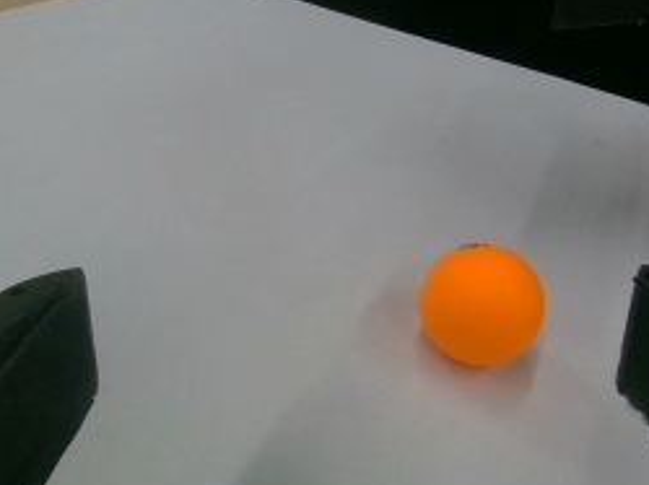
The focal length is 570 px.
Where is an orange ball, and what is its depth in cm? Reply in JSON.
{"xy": [478, 299], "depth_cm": 17.3}
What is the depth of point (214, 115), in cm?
31.2
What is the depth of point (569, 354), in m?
0.20
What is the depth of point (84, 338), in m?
0.09
